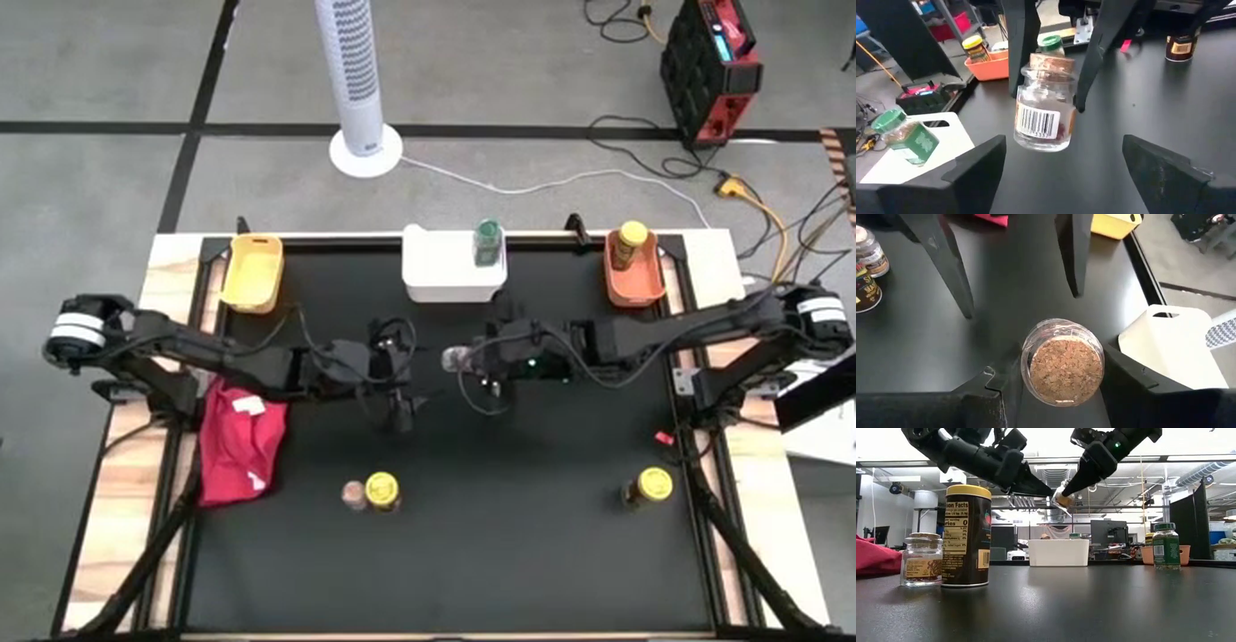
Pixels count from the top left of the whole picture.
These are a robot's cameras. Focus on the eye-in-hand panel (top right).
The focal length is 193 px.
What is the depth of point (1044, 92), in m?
0.11
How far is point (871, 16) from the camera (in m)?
2.28
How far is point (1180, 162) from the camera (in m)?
0.07
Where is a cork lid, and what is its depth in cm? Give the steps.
Location: (1051, 63)
Edges: (1029, 65), (1072, 72)
Apparent span = √((1072 - 1029)² + (72 - 65)²) = 44 px
Actual span ≈ 2.7 cm
Distance from the camera = focal length × actual span / apparent span = 193 × 2.7 / 44 = 11.8 cm
